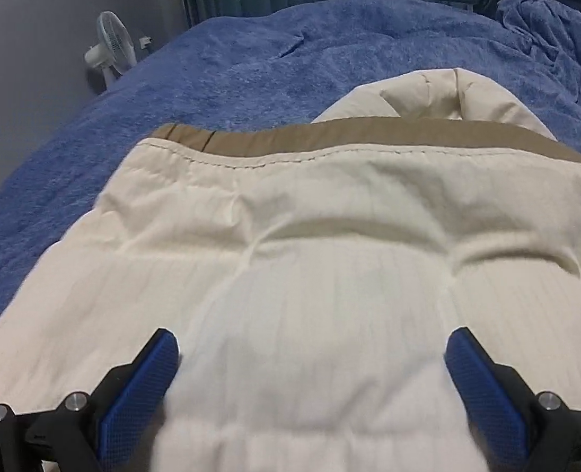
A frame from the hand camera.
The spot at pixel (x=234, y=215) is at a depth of 0.163 metres.
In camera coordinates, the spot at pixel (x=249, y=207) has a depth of 0.162 metres.
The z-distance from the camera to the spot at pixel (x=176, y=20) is 1.977 metres.
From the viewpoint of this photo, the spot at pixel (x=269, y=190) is 0.159 metres away.
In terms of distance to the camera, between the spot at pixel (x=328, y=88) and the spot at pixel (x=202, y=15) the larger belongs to the spot at pixel (x=202, y=15).
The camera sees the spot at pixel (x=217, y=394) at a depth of 0.091 metres.
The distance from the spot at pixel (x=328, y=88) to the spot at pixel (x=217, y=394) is 0.473 metres.
